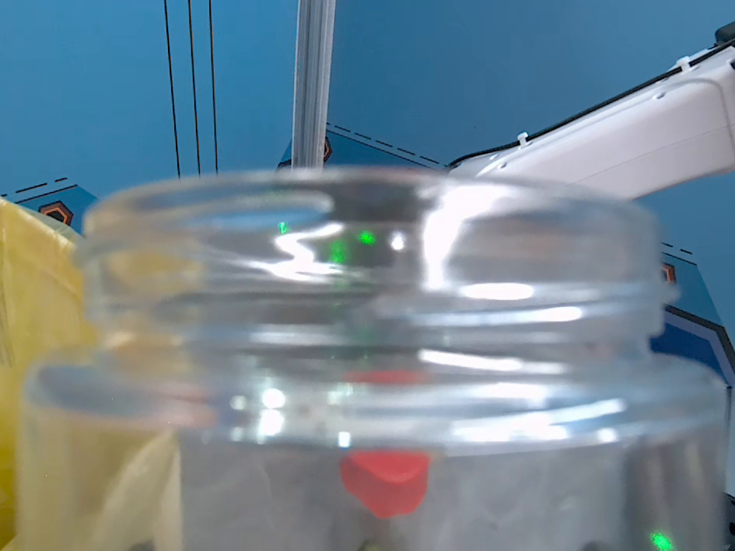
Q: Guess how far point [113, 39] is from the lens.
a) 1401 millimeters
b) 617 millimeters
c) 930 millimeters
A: b
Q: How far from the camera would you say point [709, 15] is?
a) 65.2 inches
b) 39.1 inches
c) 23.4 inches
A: c
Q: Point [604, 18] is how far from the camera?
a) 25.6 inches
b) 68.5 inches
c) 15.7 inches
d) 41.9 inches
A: a
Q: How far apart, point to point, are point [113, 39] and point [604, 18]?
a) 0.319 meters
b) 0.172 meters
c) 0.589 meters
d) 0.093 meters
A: c
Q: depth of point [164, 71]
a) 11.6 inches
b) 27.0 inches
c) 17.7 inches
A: b
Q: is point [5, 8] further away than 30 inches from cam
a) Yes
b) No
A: b
